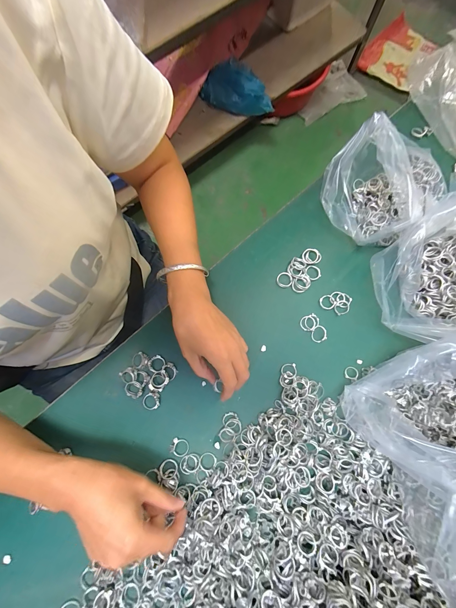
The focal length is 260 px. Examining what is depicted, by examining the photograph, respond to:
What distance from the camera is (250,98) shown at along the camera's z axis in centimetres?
93.6

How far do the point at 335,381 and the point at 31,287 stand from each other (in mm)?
359

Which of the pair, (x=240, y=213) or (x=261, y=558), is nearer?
(x=261, y=558)

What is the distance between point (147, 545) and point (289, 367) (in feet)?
0.78

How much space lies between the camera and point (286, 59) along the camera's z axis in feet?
3.33

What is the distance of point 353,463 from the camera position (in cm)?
32.1

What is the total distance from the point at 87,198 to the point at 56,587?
43.7cm

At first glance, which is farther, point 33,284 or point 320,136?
point 320,136

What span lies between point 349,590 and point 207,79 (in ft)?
4.51

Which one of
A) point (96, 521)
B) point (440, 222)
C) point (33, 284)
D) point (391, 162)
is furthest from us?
point (391, 162)

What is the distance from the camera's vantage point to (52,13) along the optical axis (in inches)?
5.74

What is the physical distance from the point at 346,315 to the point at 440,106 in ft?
1.19

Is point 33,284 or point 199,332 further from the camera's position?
point 199,332

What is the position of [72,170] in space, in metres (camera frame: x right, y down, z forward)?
(-0.118, -0.102, 0.195)

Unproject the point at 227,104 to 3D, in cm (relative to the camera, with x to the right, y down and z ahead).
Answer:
(-0.2, -77.7, 99.6)

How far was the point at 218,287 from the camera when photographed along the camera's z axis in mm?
375

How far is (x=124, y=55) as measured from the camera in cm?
20.1

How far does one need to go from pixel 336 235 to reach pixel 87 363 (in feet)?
1.55

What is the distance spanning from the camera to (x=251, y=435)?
33.1cm

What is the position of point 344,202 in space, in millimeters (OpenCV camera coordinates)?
(178, -155, 392)

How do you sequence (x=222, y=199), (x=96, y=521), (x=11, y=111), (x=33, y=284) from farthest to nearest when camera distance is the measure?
(x=222, y=199) → (x=96, y=521) → (x=33, y=284) → (x=11, y=111)

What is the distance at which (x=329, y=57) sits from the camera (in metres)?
1.03

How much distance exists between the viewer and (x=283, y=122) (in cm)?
123.8
